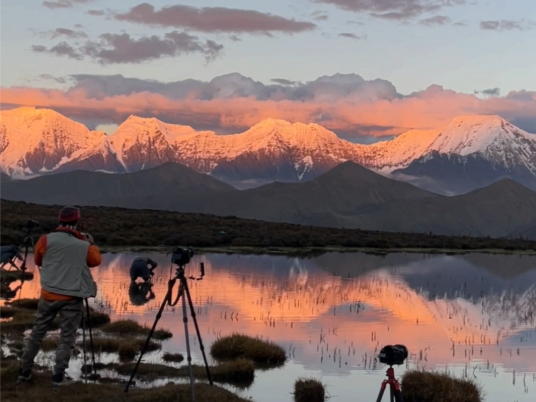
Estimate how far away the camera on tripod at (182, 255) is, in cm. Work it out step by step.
Edges: (171, 253), (194, 253)
Real size ~ 31.3 cm
Size in pixels = 194 - 171 = 23 px
Focal length ~ 890 px
Distance = focal length * real size / size in pixels = 890 * 31.3 / 23 = 1211.2 cm
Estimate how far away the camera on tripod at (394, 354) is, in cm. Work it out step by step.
Edges: (377, 355), (408, 355)
Real size ~ 33.4 cm
Size in pixels = 408 - 377 = 31 px
Distance = focal length * real size / size in pixels = 890 * 33.4 / 31 = 958.9 cm
